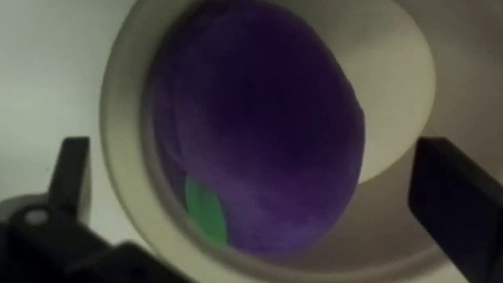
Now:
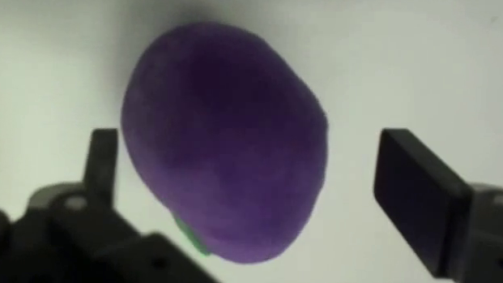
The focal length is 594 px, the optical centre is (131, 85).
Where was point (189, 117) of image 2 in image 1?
moved
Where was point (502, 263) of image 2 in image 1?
on the gripper
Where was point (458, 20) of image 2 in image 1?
out of view
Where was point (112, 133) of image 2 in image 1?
on the gripper
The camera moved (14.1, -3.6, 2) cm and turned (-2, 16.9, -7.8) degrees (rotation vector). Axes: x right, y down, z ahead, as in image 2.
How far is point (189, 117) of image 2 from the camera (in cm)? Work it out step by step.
Match in image 1: it moved, so can't triangulate
Estimated depth ≈ 16.8 cm
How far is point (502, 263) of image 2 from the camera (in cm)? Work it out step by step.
Match in image 1: it moves with the camera, so can't triangulate
Estimated depth ≈ 9.4 cm
